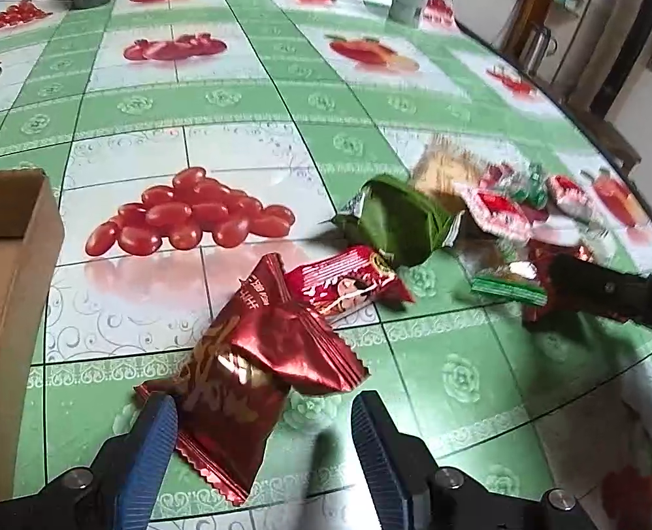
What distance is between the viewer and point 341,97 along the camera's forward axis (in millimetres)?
281

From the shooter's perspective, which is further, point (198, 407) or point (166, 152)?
point (166, 152)

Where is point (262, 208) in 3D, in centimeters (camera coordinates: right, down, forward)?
(-3.0, -2.7, 19.1)

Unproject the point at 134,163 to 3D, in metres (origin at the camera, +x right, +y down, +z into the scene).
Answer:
(-0.100, -0.056, 0.193)

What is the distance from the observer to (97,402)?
0.386ft

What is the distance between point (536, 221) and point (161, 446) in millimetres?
255

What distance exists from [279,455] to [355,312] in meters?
0.067

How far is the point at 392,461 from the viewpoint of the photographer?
8.3cm

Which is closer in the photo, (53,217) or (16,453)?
(16,453)

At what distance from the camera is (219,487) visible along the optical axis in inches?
4.39

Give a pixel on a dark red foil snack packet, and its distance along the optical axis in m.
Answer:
(257, 371), 0.106 m

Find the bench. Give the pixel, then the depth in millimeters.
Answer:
(447, 123), 298 millimeters

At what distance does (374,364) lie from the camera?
155 mm

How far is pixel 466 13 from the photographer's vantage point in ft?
5.811

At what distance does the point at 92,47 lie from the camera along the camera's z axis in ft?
0.921

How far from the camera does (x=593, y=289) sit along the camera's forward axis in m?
0.158

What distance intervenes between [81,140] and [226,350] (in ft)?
0.580

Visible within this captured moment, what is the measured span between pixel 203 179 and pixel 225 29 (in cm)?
23.7

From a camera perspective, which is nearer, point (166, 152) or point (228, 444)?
point (228, 444)
